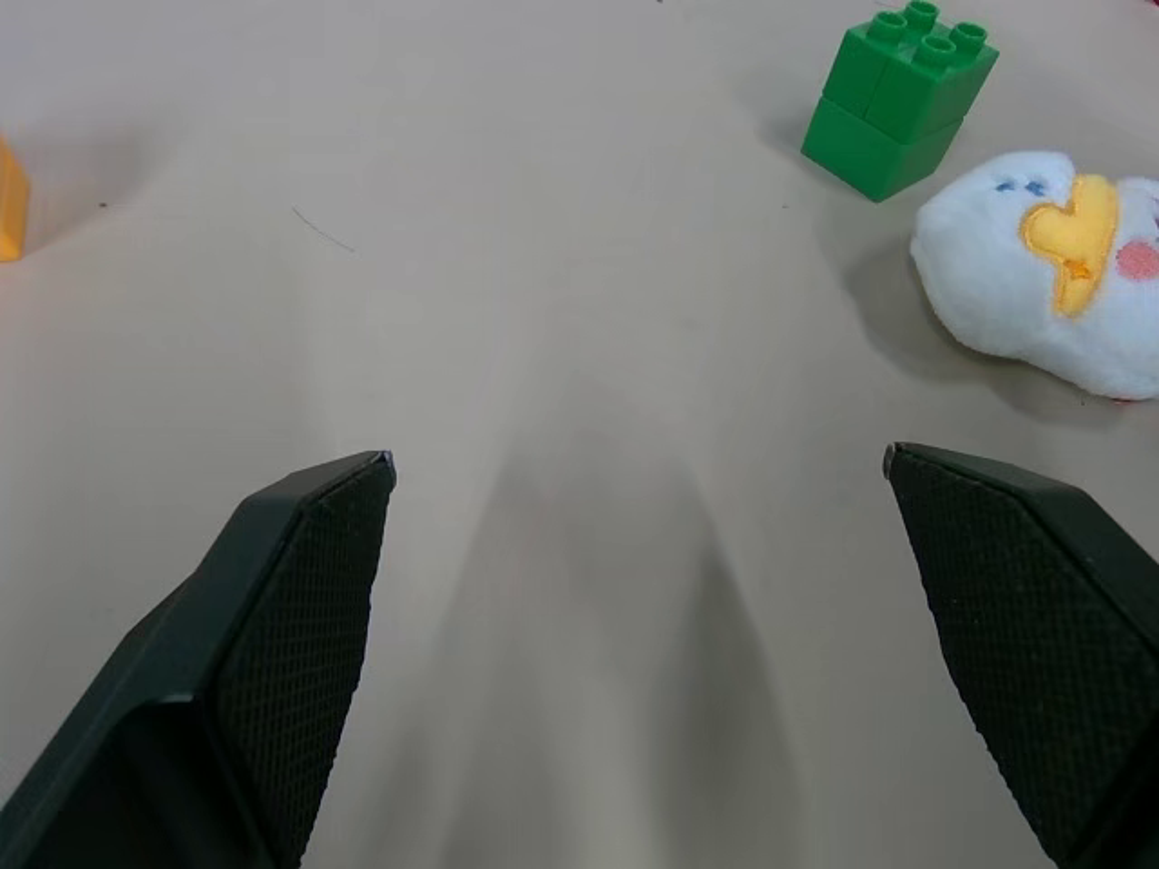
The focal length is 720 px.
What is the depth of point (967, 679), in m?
0.080
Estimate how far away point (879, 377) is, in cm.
17.8
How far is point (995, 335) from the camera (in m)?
0.172
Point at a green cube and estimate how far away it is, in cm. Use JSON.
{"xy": [902, 102], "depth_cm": 19.7}
